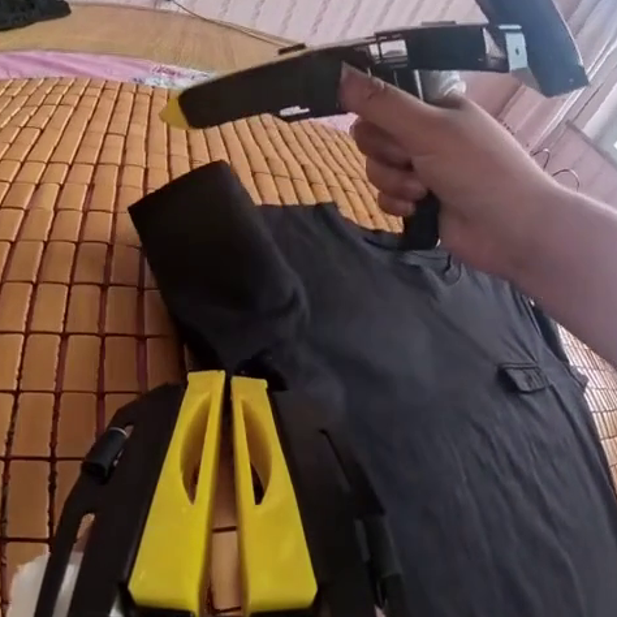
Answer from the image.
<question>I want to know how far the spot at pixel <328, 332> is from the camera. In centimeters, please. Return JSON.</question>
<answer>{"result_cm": 28.3}</answer>
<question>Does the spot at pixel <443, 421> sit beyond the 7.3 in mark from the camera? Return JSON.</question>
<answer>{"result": true}</answer>
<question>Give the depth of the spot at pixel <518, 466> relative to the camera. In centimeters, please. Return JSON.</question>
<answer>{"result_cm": 29.0}</answer>
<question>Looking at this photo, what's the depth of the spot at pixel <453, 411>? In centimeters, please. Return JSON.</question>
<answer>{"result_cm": 29.2}</answer>
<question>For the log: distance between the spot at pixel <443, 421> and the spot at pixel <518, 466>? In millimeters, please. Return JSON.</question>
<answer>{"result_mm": 100}</answer>
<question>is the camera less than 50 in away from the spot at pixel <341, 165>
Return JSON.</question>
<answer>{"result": true}</answer>
